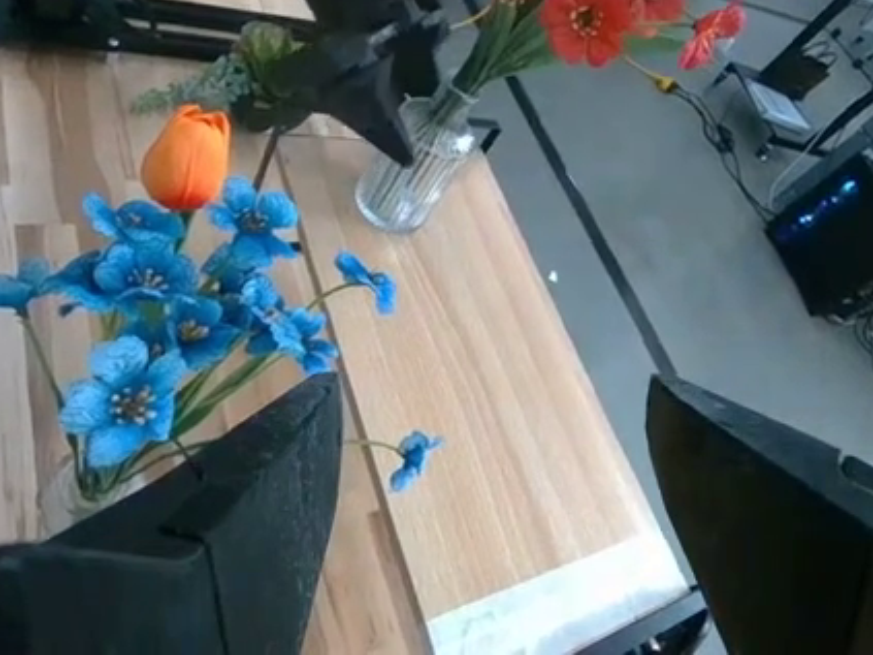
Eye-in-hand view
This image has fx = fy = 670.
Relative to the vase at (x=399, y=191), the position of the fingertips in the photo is lower.
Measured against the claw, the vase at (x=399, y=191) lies left.
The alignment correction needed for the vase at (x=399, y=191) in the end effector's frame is 4.4 centimetres to the left and 5.5 centimetres down.
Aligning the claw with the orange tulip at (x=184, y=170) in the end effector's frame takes 11.6 centimetres to the left and 0.3 centimetres up.
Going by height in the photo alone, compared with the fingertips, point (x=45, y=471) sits lower.
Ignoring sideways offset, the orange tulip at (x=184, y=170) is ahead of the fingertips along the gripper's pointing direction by 17.4 centimetres.
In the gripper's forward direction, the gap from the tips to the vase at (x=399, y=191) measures 38.6 centimetres.
